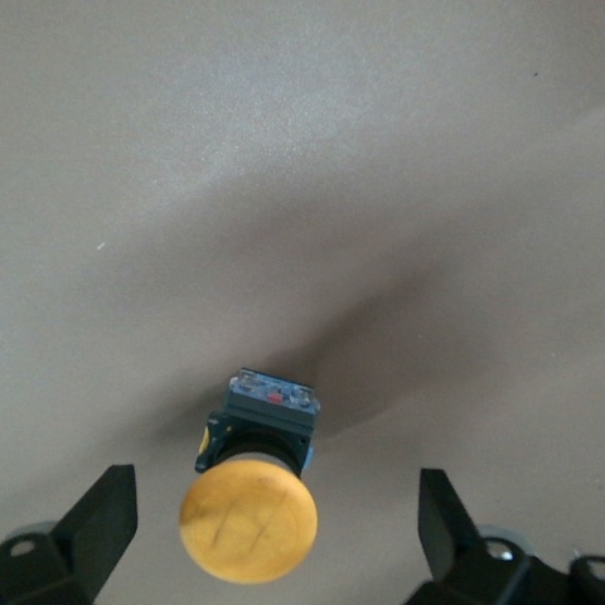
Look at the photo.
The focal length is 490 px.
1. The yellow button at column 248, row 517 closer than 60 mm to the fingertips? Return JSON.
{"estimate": true}
